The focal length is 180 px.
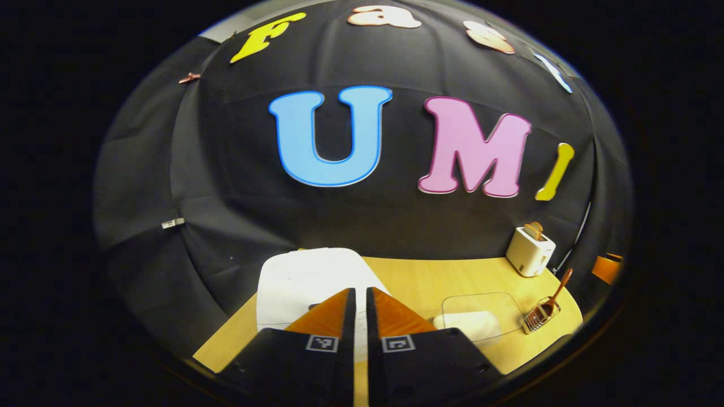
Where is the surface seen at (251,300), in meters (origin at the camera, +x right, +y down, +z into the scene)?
(-0.324, 0.307, 0.394)

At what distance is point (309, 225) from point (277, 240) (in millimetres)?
206

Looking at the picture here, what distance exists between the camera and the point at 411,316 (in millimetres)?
91

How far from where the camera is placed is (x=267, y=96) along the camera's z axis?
380 millimetres

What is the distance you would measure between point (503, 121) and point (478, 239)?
0.47 meters

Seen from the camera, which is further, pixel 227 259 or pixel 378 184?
pixel 227 259

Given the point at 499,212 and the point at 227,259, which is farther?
the point at 227,259

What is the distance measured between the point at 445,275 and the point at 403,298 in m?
0.21

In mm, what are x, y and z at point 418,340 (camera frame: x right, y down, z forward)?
(27, 72, 62)

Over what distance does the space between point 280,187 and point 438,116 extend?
50.5cm

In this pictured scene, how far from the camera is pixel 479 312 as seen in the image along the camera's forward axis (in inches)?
12.84

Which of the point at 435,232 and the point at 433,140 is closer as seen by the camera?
the point at 433,140

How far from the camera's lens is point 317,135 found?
43.1 cm

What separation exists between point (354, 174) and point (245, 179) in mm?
379

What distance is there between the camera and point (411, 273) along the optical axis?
590 mm

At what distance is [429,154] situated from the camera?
0.43 meters

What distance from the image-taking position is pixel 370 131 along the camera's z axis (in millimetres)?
415

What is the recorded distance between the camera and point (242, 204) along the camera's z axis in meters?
0.57

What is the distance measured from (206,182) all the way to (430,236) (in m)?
0.85

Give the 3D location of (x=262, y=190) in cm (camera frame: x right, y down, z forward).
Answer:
(-32.8, -6.8, 53.5)

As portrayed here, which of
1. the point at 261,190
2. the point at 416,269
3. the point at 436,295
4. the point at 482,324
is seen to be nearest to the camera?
the point at 482,324

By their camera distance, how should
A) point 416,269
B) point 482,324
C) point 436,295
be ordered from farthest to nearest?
point 416,269 > point 436,295 > point 482,324

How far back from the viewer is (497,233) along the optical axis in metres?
0.54
